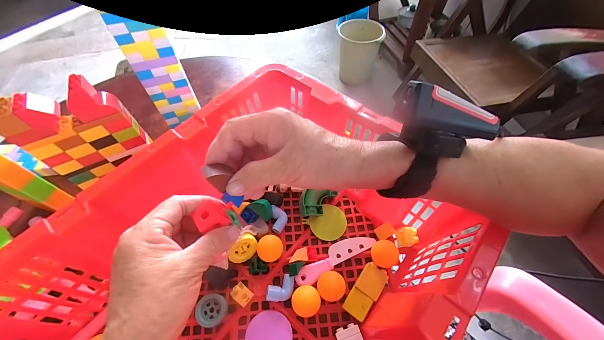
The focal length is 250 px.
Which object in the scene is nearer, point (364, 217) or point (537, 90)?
point (364, 217)

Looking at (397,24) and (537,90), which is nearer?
(537,90)

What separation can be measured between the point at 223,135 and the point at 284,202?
0.24 metres

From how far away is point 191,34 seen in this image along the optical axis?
1.62 meters

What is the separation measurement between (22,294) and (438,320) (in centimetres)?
39.8

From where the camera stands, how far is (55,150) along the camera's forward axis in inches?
13.89

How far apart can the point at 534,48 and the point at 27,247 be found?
38.80 inches

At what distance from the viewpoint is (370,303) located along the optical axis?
32.8 cm

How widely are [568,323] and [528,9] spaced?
4.025ft

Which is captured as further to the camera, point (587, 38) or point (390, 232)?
point (587, 38)

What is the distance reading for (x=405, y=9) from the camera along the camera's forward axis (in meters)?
1.45

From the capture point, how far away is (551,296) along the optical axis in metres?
0.31

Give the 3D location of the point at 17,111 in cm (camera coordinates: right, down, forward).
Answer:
(-33.6, -6.9, 30.0)

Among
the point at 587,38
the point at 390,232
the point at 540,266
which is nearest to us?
the point at 390,232

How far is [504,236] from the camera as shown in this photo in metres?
0.23

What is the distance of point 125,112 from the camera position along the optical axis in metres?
0.39

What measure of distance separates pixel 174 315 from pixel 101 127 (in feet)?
1.07

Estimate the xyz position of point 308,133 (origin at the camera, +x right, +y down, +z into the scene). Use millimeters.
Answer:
(5, -28, 194)

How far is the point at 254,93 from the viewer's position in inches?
14.54

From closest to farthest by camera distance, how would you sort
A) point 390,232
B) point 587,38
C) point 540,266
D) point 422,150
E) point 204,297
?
point 422,150 < point 204,297 < point 390,232 < point 587,38 < point 540,266

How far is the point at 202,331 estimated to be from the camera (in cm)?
33.1

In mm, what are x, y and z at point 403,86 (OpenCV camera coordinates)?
(501, -416, 1260)

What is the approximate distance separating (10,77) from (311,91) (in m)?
2.03
